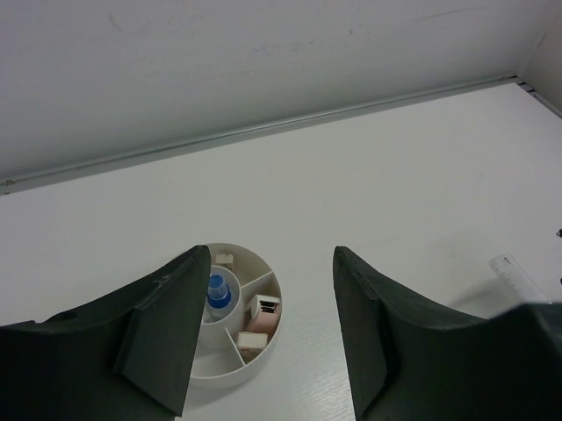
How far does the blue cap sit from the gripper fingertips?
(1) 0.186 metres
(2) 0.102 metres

(1)

